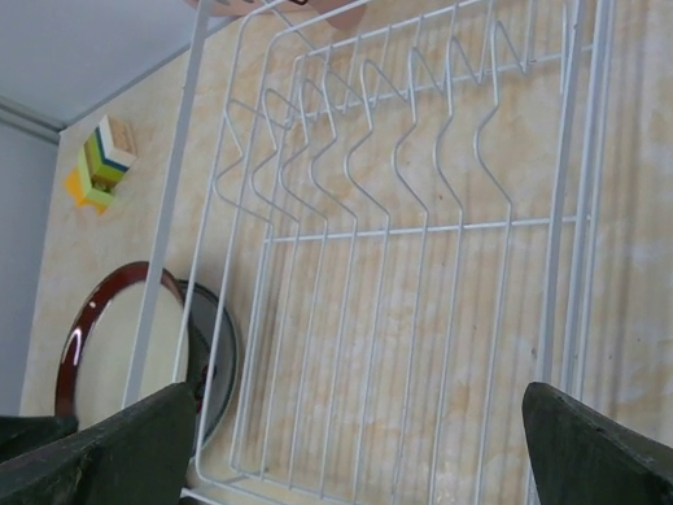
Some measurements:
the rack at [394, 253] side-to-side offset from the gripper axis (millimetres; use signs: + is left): -20
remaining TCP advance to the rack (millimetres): 229
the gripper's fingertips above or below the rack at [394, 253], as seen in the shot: below
